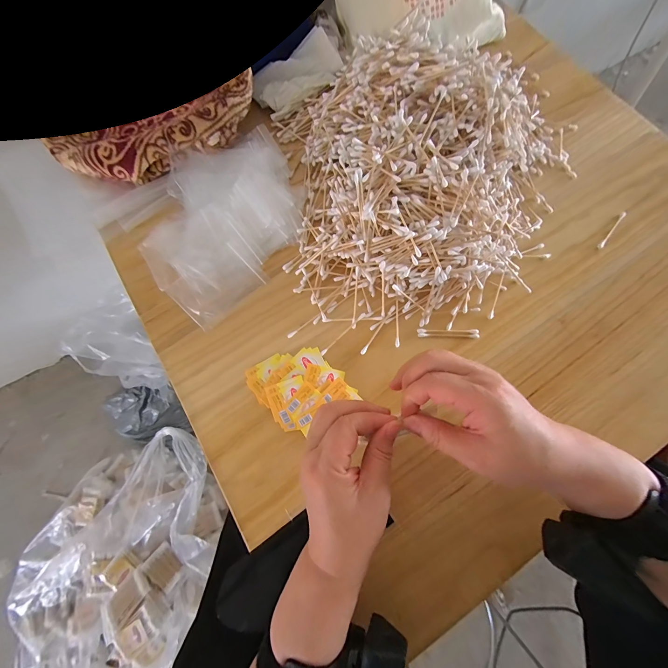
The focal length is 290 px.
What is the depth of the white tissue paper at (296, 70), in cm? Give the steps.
Edge pixels: (261, 106), (335, 46)
Actual span ≈ 14.2 cm
Span in pixels = √((335 − 261)² + (106 − 46)²) = 95 px
Distance = focal length × actual span ÷ span in pixels = 290 × 14.2 ÷ 95 = 43.3 cm
